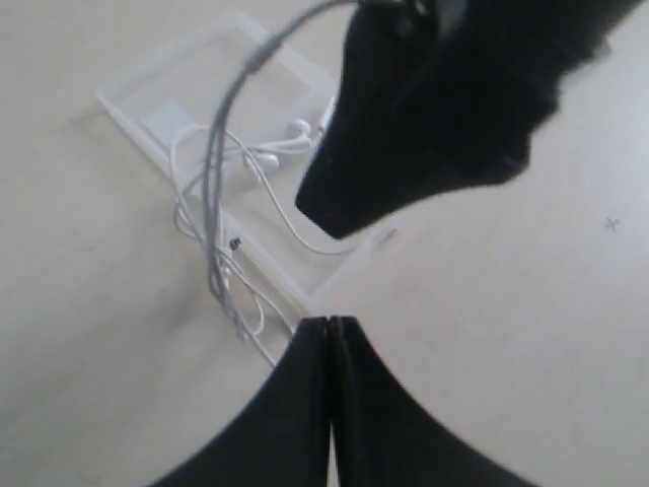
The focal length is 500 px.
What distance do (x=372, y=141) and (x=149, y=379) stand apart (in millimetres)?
170

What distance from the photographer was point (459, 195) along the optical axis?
283mm

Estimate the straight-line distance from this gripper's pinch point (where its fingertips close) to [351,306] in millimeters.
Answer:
132

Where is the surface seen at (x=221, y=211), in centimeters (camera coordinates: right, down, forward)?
(-5.6, -0.5, 27.7)

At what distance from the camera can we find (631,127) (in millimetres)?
305

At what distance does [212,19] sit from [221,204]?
0.505 feet

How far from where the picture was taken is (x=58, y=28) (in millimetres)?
352

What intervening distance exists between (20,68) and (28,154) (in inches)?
2.98

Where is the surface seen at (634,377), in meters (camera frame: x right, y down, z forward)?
(0.144, 0.073, 0.233)

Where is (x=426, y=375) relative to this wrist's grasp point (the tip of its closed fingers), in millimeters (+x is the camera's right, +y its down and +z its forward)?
(47, 40, 114)

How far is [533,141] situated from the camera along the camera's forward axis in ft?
0.99

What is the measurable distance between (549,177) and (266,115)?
0.562 feet

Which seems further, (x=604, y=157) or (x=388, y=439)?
(x=604, y=157)

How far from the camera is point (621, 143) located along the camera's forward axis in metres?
0.30

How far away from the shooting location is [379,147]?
127 mm

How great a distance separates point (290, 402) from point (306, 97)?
10.26 inches

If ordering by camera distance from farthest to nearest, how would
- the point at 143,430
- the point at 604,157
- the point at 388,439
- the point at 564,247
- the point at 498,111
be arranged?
the point at 604,157 → the point at 564,247 → the point at 143,430 → the point at 498,111 → the point at 388,439

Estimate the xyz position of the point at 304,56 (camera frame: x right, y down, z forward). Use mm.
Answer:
(-12, -111, 337)

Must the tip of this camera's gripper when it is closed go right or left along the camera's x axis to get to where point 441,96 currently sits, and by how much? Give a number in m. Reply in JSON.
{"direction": "right", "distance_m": 0.024}

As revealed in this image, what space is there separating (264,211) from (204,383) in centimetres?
9.4

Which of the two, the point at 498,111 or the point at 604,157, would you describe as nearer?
the point at 498,111

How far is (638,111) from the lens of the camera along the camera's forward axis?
1.020 feet

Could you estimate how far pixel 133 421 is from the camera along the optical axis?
0.23 meters

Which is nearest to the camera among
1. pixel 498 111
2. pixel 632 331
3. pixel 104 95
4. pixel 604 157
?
pixel 498 111

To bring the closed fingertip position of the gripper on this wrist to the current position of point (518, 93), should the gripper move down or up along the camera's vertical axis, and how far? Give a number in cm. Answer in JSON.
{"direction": "up", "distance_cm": 5.7}

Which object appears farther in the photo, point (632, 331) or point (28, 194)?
point (28, 194)

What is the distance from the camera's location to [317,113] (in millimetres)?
311
